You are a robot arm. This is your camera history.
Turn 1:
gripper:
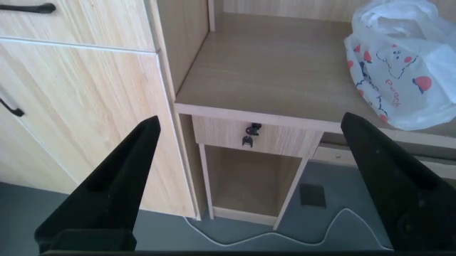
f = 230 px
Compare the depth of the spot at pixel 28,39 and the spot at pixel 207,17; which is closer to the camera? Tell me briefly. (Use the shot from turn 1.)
The nearer one is the spot at pixel 28,39.
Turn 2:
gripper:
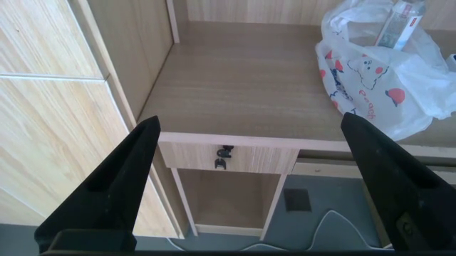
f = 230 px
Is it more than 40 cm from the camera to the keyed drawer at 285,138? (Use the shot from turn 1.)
Yes.
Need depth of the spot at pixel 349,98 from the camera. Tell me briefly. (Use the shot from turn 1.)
Close to 49.4 cm.
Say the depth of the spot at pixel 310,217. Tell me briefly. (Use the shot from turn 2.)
The spot at pixel 310,217 sits about 100.2 cm away.
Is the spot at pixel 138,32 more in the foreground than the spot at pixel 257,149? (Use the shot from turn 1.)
Yes.
